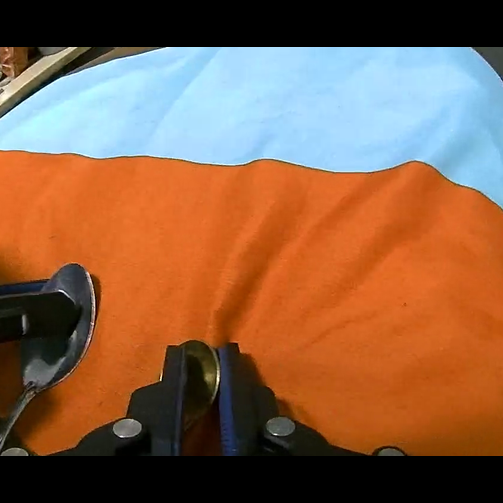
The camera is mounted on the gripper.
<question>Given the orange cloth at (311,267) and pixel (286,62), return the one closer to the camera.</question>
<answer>The orange cloth at (311,267).</answer>
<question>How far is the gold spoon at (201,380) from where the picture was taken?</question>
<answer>10.8 cm.</answer>
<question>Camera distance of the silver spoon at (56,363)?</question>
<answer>12.6 cm.</answer>
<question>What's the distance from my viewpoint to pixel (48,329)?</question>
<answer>12.6 cm.</answer>
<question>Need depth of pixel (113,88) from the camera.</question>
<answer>26.7 cm.</answer>
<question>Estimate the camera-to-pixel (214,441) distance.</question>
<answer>10.1 cm.</answer>
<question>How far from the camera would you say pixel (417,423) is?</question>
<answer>9.2 cm.</answer>
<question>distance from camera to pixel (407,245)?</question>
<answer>12.7 cm.</answer>
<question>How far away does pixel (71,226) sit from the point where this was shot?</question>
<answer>17.8 cm.</answer>
